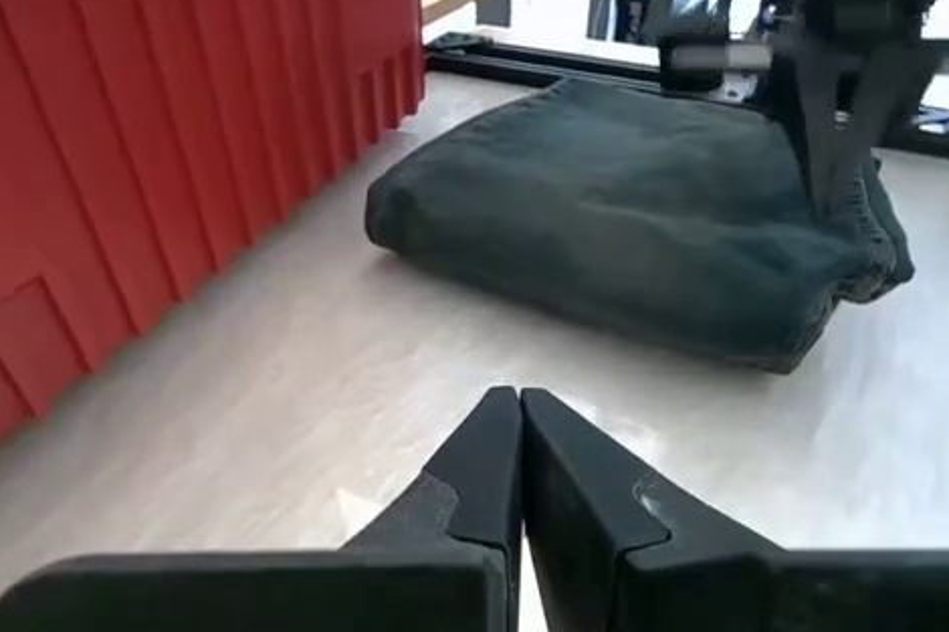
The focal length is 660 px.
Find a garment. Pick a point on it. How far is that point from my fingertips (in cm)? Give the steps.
Where the fingertips would meet: pixel (516, 420), depth ≈ 11.0 cm
Garment: pixel (604, 200), depth ≈ 36.9 cm
Ahead = object depth - fingertip depth = 36.9 - 11.0 = 25.9 cm
Right of the fingertips ≈ 7.4 cm
Down from the fingertips ≈ -7.9 cm
Distance = √(ahead² + right² + down²) = √(25.9² + 7.4² + (-7.9)²) = 28.1 cm
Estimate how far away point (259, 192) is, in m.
0.40
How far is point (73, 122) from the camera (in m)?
0.28
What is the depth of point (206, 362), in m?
0.37
